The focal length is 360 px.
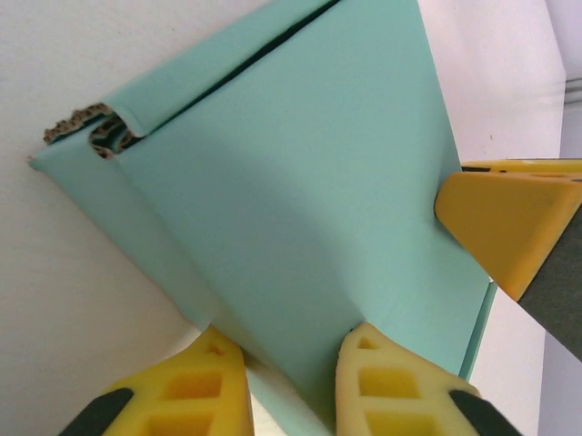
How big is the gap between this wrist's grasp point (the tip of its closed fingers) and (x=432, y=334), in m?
0.060

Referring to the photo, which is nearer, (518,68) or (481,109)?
(481,109)

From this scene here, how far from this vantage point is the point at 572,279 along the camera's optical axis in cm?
9.5

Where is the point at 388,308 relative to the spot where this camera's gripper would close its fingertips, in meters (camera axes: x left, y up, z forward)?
(-0.028, 0.008, 0.013)

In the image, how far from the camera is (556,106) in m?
0.487

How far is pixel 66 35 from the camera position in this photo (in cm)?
7.5

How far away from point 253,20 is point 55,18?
4.1 cm

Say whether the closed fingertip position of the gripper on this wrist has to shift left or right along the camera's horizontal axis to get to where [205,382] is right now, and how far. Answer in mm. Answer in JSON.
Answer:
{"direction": "left", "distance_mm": 19}

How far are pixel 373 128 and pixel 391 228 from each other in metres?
0.030

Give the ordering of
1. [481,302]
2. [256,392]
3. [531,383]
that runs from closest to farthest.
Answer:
1. [256,392]
2. [481,302]
3. [531,383]

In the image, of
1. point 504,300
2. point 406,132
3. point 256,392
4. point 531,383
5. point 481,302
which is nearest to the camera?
point 256,392

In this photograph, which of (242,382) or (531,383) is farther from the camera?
(531,383)

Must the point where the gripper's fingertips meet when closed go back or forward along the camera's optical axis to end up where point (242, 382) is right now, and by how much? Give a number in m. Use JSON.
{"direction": "back", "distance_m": 0.025}

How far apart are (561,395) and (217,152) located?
623mm

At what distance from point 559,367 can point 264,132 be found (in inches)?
23.84

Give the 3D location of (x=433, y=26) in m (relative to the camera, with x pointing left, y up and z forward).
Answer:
(-0.083, 0.109, 0.201)

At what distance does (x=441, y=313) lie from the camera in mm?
130

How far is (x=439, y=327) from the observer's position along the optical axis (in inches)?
5.12

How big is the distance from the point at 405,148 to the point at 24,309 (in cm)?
10.7

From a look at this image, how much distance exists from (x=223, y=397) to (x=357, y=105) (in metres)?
0.076

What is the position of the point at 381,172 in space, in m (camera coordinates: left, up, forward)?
(-0.027, 0.013, 0.104)

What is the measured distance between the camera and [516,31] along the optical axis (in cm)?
32.5

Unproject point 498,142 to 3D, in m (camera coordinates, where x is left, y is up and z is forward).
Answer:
(-0.176, 0.063, 0.296)

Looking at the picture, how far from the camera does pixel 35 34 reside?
0.071 meters

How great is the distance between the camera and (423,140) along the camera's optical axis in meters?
0.120

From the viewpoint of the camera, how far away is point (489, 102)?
277 mm
